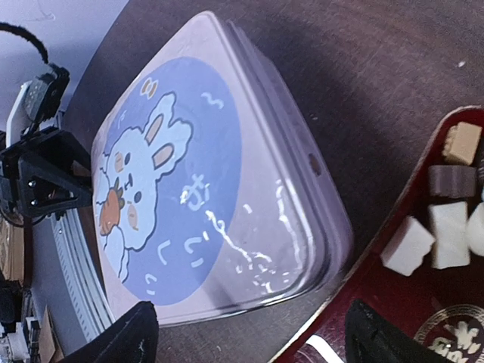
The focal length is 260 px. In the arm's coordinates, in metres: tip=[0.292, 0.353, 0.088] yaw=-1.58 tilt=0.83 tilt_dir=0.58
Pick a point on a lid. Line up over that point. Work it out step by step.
Lid: pixel (209, 231)
Where the gripper would land: (254, 315)
Error right in the picture: about -0.021 m
Error up in the picture: about 0.036 m
Picture right, in the arm's axes = (cos(yaw), sin(yaw)) = (cos(-1.58), sin(-1.58)) = (-0.009, -1.000)
Picture up, in the arm's axes = (-sin(yaw), cos(yaw)) = (1.000, -0.009)
Move = error right * picture right + error up * picture up = -0.021 * (-0.009, -1.000) + 0.036 * (1.000, -0.009) = (0.036, 0.021) m
Target = tip + move = (0.292, 0.353) + (0.036, 0.021) = (0.328, 0.374) m
Distance to move = sqrt(0.036^2 + 0.021^2) = 0.042 m
Lined up to begin with (within 0.02 m)? 0.042 >= 0.02, so no
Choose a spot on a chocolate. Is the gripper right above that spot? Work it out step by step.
Chocolate: pixel (449, 181)
Where the gripper would land: (254, 315)
Error right in the picture: about 0.088 m
Error up in the picture: about 0.052 m
Picture right, in the arm's axes = (cos(yaw), sin(yaw)) = (cos(-1.58), sin(-1.58)) = (-0.009, -1.000)
Picture up, in the arm's axes = (-sin(yaw), cos(yaw)) = (1.000, -0.009)
Move = error right * picture right + error up * picture up = 0.088 * (-0.009, -1.000) + 0.052 * (1.000, -0.009) = (0.051, -0.088) m
Target = tip + move = (0.292, 0.353) + (0.051, -0.088) = (0.343, 0.265) m
Distance to move = sqrt(0.051^2 + (-0.088)^2) = 0.102 m
Lined up (within 0.02 m)? 0.102 >= 0.02, so no
